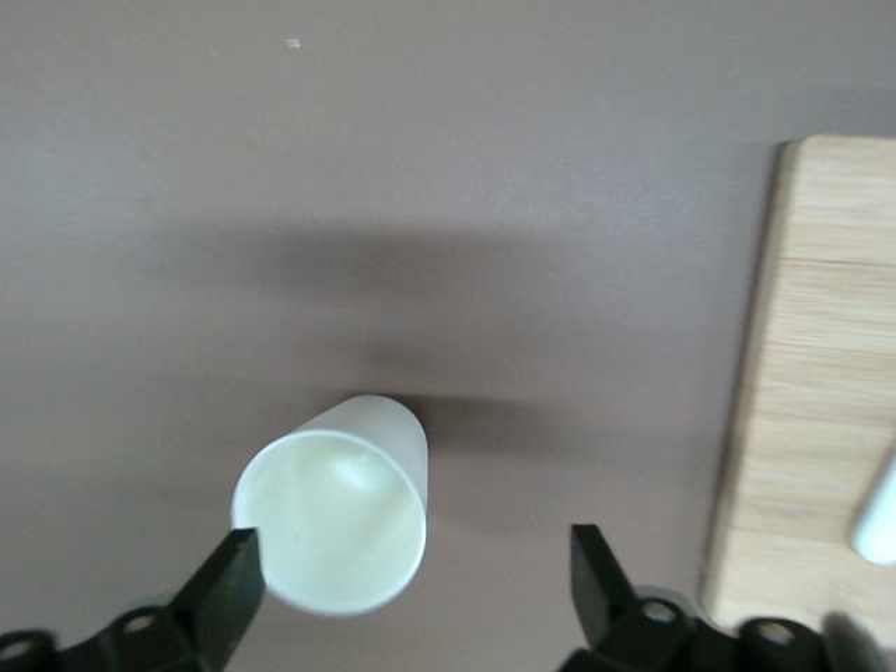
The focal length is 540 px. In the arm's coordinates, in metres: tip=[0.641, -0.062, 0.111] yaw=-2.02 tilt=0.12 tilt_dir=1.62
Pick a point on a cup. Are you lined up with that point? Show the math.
Cup: at (336, 525)
Where the gripper would land: (450, 417)
Gap right in the picture ≈ -0.053 m
Gap up in the picture ≈ -0.045 m
Picture right, in the arm's axes = (cos(yaw), sin(yaw)) = (cos(-2.02), sin(-2.02)) = (-0.434, -0.901)
Picture up, in the arm's axes = (-sin(yaw), cos(yaw)) = (0.901, -0.434)
Move = gap right * picture right + gap up * picture up = -0.053 * (-0.434, -0.901) + (-0.045) * (0.901, -0.434) = (-0.018, 0.067) m
Target = tip + move = (0.641, -0.062) + (-0.018, 0.067) = (0.623, 0.005) m
Distance to move = sqrt((-0.018)^2 + 0.067^2) = 0.069 m
Lined up (within 0.02 m)? 0.069 >= 0.02, so no
